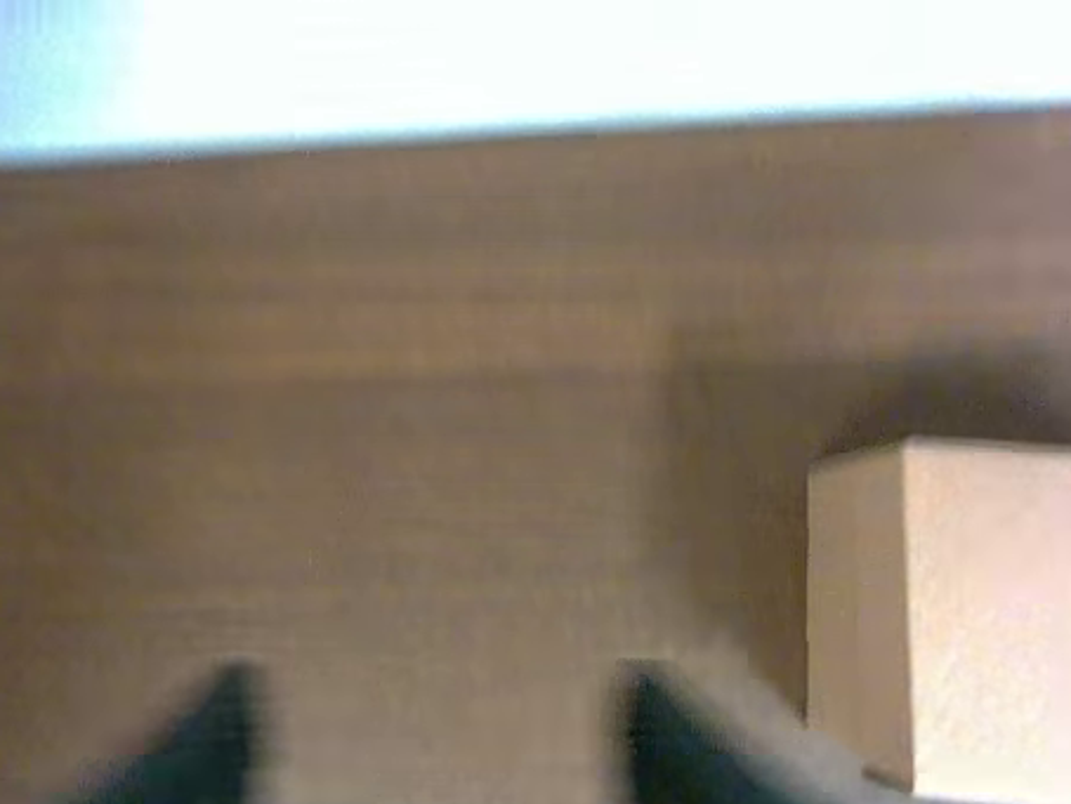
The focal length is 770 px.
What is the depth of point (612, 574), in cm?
41.1
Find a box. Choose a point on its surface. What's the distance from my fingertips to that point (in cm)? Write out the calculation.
Where the fingertips would meet: pixel (440, 697), depth ≈ 9.5 cm
Box: pixel (1036, 625), depth ≈ 29.7 cm
Ahead = object depth - fingertip depth = 29.7 - 9.5 = 20.2 cm
Right of the fingertips ≈ 23.2 cm
Down from the fingertips ≈ 4.5 cm
Distance = √(ahead² + right² + down²) = √(20.2² + 23.2² + 4.5²) = 31.1 cm
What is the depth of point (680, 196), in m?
0.448
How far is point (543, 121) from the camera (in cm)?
46.1
